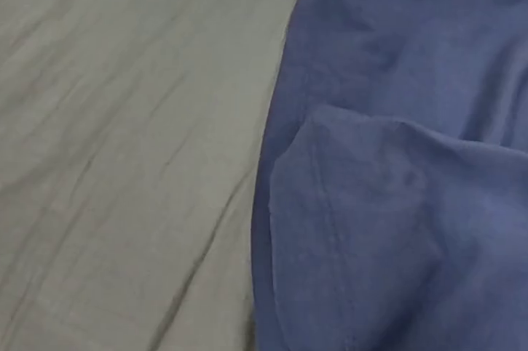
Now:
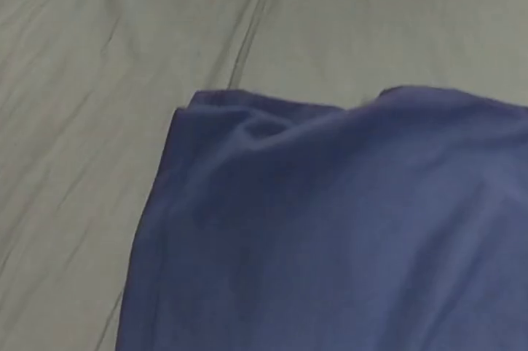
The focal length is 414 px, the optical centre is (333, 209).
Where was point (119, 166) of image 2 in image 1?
[224, 73]
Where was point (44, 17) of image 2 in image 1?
out of view
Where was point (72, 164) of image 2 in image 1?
[169, 71]
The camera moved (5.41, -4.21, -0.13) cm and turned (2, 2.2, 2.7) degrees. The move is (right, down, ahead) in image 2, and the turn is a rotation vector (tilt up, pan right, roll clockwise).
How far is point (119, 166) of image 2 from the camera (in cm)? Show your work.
In image 1: (224, 73)
Lens distortion: too large to triangulate
Estimated depth ≈ 23.0 cm
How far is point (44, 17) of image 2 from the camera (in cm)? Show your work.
In image 1: out of view, so can't triangulate
Estimated depth ≈ 31.2 cm
